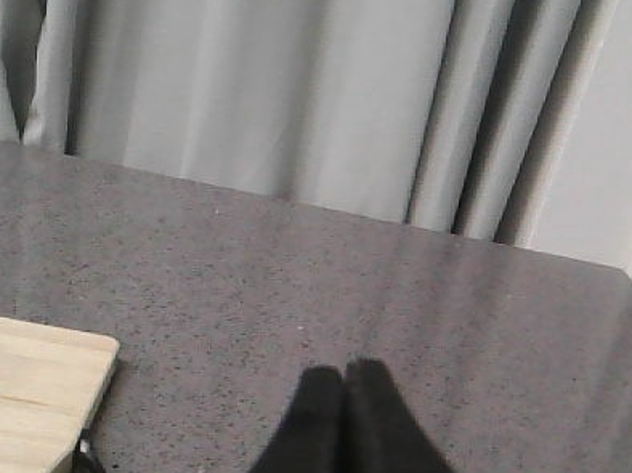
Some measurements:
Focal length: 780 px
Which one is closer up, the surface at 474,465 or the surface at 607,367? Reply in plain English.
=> The surface at 474,465.
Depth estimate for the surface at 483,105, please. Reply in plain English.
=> 76.6 centimeters, roughly.
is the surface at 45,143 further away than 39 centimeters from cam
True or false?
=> True.
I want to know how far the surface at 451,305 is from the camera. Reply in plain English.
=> The camera is 66.1 centimeters from the surface at 451,305.
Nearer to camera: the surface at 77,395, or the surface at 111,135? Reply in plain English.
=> Looks like the surface at 77,395.
